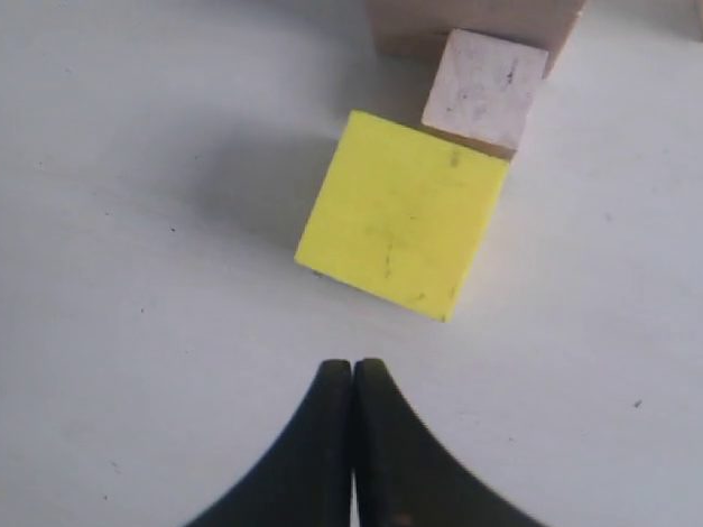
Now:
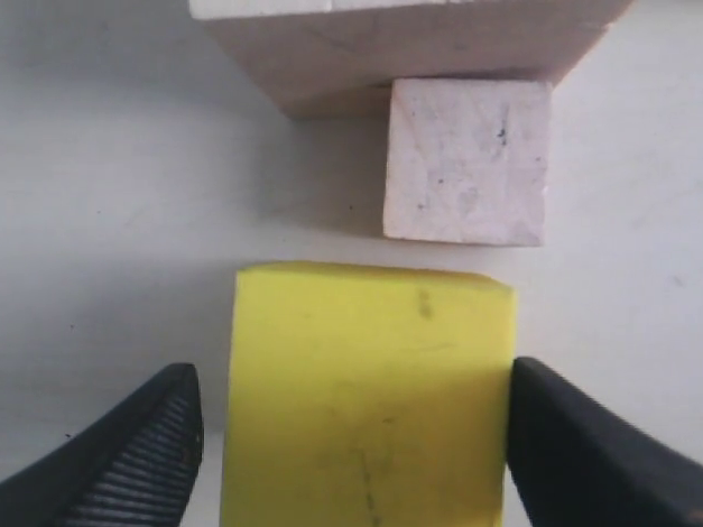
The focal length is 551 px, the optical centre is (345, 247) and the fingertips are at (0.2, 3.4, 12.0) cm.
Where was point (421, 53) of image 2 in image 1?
[470, 8]
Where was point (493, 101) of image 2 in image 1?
[509, 54]
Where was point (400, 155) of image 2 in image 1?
[444, 76]
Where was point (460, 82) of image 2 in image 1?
[491, 38]
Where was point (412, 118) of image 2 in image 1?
[457, 55]
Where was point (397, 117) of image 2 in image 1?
[448, 52]
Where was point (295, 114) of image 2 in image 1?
[379, 49]
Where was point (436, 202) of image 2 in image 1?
[459, 109]
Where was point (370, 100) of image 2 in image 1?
[434, 46]
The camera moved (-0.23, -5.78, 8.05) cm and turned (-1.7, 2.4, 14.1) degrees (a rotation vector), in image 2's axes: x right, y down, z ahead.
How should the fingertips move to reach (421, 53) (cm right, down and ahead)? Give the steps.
Match in image 1: (470, 8)
Lens distortion: small
Without the rotation = (470, 8) rotated by (1.7, -2.4, -14.1) degrees = (384, -31)
Disparity in y = -31 - 53 = -84 px
Pixels from centre = -31 - 247 = -278 px
Depth = (focal length * move down - pixels from centre * move ahead) / disparity = (551 * (-5.78) - (-278) * 8.05) / (-84) = (-3184.78 - (-2237.9)) / (-84) = -946.88 / (-84) = 11.3 cm
Right of the camera = (x - centre x) * depth / focal length = (421 - 345) * 11.3 / 551 = 1.6 cm
Down from the camera = (y - centre y) * depth / focal length = (53 - 247) * 11.3 / 551 = -4.0 cm
Offset = (right, down, depth) - fingertips = (1.6, -4.0, 11.3) - (0.2, 3.4, 12.0) = (1.4, -7.4, -0.7) cm
Between the fingers? no
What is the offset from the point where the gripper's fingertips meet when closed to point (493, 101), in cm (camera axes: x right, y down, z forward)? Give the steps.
Match in image 1: (509, 54)
Lens distortion: small
Without the rotation = (509, 54) rotated by (1.7, -2.4, -14.1) degrees = (432, 6)
Disparity in y = 6 - 101 = -95 px
Pixels from centre = 6 - 247 = -241 px
Depth = (focal length * move down - pixels from centre * move ahead) / disparity = (551 * (-5.78) - (-241) * 8.05) / (-95) = (-3184.78 - (-1940.05)) / (-95) = -1244.73 / (-95) = 13.1 cm
Right of the camera = (x - centre x) * depth / focal length = (493 - 345) * 13.1 / 551 = 3.5 cm
Down from the camera = (y - centre y) * depth / focal length = (101 - 247) * 13.1 / 551 = -3.5 cm
Offset = (right, down, depth) - fingertips = (3.5, -3.5, 13.1) - (0.2, 3.4, 12.0) = (3.3, -6.9, 1.1) cm
Between the fingers? no
